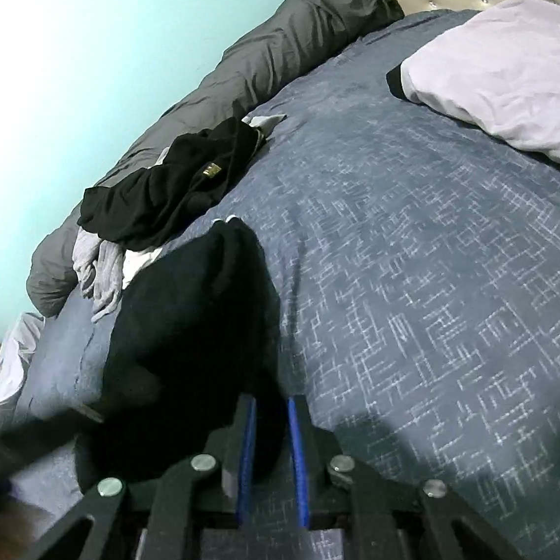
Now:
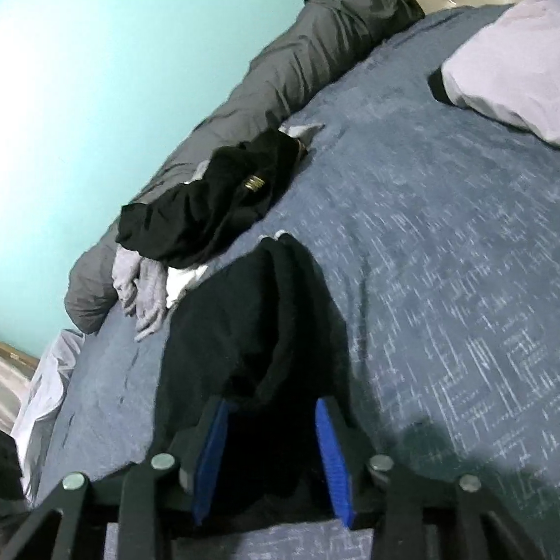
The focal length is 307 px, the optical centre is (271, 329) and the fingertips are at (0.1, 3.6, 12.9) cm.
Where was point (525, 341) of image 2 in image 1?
[445, 316]
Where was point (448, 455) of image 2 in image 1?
[363, 421]
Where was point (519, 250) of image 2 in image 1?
[448, 233]
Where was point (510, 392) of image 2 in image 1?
[426, 363]
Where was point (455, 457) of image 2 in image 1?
[369, 423]
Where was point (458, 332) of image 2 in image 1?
[380, 308]
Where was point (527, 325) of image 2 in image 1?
[448, 301]
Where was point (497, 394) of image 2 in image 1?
[412, 365]
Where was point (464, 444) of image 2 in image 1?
[379, 411]
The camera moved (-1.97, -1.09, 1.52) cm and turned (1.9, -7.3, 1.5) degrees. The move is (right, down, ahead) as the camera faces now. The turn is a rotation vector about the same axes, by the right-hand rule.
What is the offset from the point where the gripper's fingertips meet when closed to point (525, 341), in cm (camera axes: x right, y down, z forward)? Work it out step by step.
Match in image 1: (445, 316)
Lens distortion: too large to triangulate
Depth by eye ≈ 11.5 cm
Right of the camera ≈ 12.9 cm
Down from the camera ≈ 0.6 cm
From the fingertips = (right, down, depth) - fingertips = (12.9, 0.6, 11.5) - (0.1, 3.6, 12.9) = (12.8, -3.0, -1.4) cm
If I closed now, would that point be between the fingertips? no
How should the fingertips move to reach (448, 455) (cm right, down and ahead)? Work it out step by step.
Match in image 1: (363, 421)
Lens distortion: too large to triangulate
Depth by eye ≈ 12.1 cm
Right of the camera ≈ 8.6 cm
Down from the camera ≈ 6.1 cm
From the fingertips = (right, down, depth) - fingertips = (8.6, 6.1, 12.1) - (0.1, 3.6, 12.9) = (8.5, 2.5, -0.8) cm
If I closed now, would that point be between the fingertips? no
